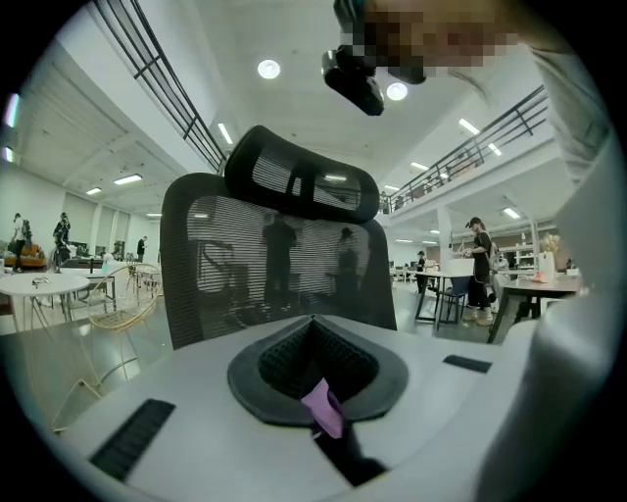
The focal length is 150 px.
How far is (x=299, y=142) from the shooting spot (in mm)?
5464

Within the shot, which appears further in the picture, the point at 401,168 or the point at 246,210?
the point at 401,168

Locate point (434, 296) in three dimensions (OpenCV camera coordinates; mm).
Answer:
(3239, 1318, 3098)

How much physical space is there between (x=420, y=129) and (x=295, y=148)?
606.7cm

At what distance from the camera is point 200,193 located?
0.647ft

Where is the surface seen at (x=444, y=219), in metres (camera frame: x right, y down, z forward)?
(3.177, -0.651, 2.785)

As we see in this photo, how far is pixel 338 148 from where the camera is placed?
5.57m

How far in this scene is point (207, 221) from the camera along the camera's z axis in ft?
0.66

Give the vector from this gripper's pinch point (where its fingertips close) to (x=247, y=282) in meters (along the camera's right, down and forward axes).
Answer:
(-0.112, 0.006, 0.117)

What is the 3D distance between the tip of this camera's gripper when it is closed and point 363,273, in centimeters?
26.6

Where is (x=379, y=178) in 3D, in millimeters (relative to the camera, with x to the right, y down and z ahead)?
(3441, -3386, 6635)

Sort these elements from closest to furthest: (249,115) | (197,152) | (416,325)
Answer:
1. (416,325)
2. (197,152)
3. (249,115)

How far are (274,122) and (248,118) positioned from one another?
1.04 meters

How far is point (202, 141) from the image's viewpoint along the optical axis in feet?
8.01

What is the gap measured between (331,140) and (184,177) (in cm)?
662.3

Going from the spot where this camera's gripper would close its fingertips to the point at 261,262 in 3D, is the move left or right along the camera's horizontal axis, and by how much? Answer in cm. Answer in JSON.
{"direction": "left", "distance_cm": 9.5}

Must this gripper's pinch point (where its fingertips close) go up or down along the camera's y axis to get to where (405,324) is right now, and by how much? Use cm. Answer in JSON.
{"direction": "down", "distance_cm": 106.9}

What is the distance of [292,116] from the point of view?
13.820 ft

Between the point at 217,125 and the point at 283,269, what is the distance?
656.2 centimetres

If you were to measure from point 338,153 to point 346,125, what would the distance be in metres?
1.48

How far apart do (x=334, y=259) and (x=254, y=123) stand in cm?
647.1

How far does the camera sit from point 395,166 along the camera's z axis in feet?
18.16

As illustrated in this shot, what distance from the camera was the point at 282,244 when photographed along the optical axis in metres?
0.28

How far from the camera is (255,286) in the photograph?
234mm

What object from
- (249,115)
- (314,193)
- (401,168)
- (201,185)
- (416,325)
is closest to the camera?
(201,185)

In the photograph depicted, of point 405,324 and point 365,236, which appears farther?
point 405,324
